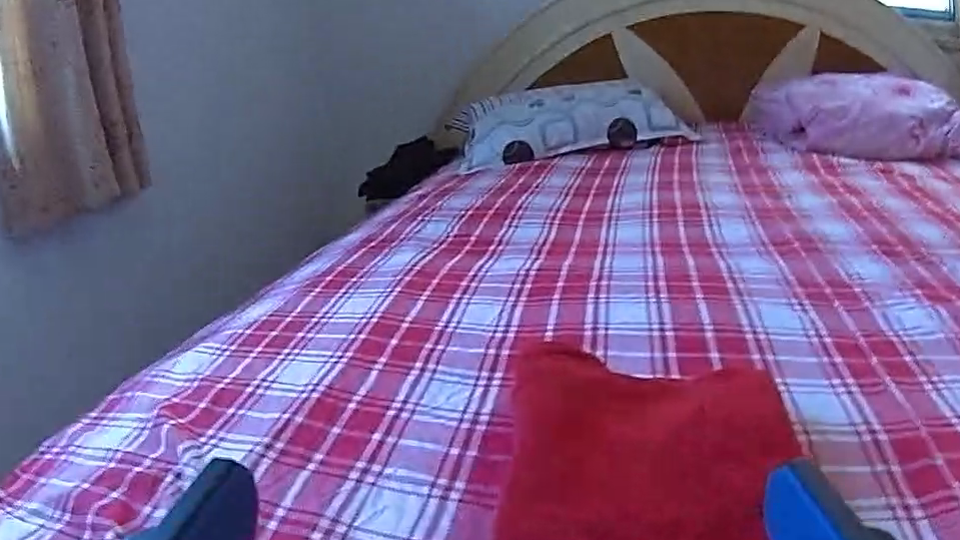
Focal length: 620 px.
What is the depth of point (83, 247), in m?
1.215
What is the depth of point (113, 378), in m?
1.304
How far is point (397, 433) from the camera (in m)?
0.510
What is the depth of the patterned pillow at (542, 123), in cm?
162.6
